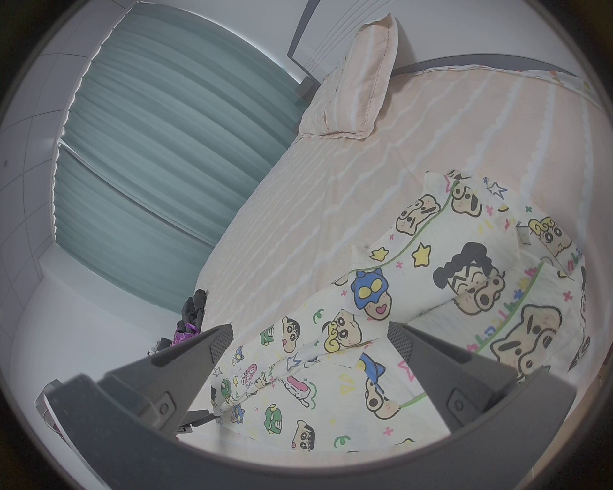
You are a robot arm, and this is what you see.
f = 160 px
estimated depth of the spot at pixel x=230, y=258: 72.5 cm
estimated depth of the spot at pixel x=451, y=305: 9.1 cm
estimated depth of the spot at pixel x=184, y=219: 141.9 cm
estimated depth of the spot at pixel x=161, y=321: 178.7 cm
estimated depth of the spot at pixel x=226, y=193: 142.6 cm
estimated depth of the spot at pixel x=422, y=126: 21.8 cm
